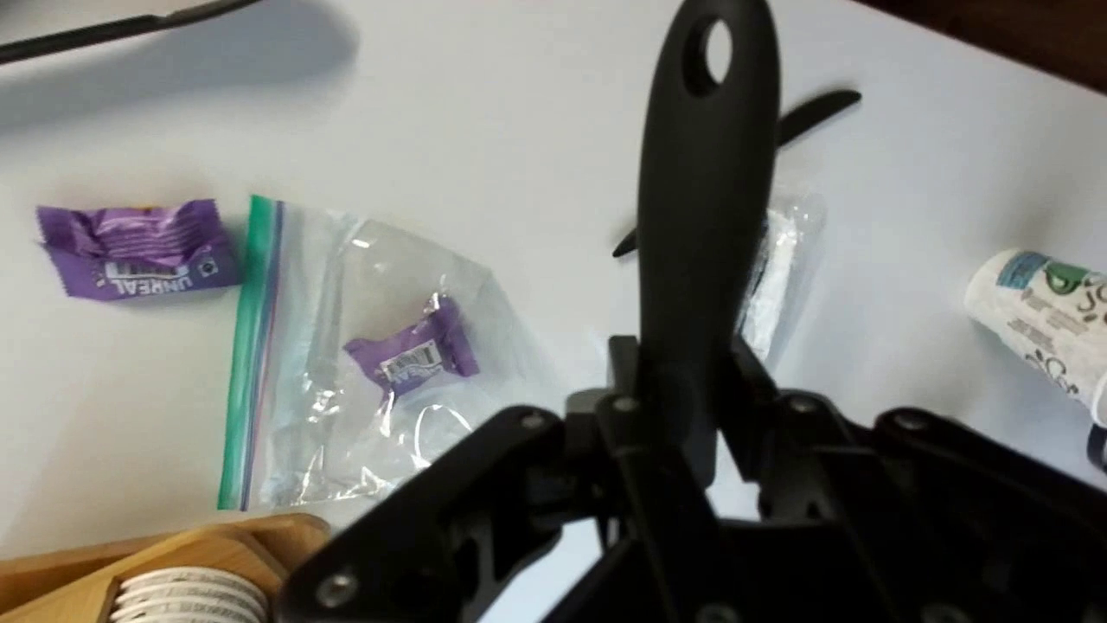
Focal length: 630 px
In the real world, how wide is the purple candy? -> About 0.041 m
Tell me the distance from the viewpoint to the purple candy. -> About 0.279 m
